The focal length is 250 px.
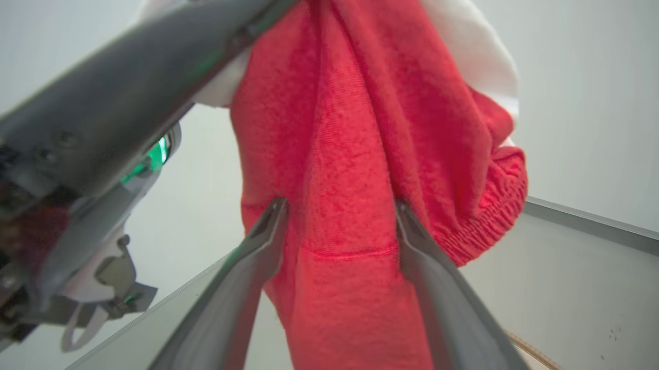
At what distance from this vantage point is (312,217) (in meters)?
0.09

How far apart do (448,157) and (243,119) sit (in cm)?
8.1

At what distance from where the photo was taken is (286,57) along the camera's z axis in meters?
0.09

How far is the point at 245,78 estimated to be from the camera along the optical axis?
0.09 meters

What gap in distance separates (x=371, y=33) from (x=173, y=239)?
76.1 centimetres

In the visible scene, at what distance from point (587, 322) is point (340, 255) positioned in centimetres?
69.7

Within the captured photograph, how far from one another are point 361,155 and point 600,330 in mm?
709

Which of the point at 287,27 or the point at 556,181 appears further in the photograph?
the point at 556,181

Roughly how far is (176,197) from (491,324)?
28.48 inches

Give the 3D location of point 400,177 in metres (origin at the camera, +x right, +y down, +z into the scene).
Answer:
(0.027, -0.003, 0.097)

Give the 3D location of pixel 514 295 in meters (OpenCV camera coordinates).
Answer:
(0.420, 0.253, 0.559)

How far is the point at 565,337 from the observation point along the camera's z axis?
469 millimetres

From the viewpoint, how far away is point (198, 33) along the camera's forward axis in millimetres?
68

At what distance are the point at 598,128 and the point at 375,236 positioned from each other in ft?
2.27

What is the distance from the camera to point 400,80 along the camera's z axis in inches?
3.68

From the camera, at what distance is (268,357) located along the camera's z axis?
0.51 metres

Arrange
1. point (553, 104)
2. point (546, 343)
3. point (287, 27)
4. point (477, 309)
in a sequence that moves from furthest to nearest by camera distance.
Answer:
point (553, 104), point (546, 343), point (287, 27), point (477, 309)

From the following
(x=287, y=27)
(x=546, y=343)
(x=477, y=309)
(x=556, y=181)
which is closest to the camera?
(x=477, y=309)

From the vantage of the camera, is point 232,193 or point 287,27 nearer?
point 287,27

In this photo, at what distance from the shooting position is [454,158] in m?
0.10

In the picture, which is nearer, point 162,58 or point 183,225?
point 162,58

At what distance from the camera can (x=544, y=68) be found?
51.5cm

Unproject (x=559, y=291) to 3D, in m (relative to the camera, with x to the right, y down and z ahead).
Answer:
(0.515, 0.240, 0.540)
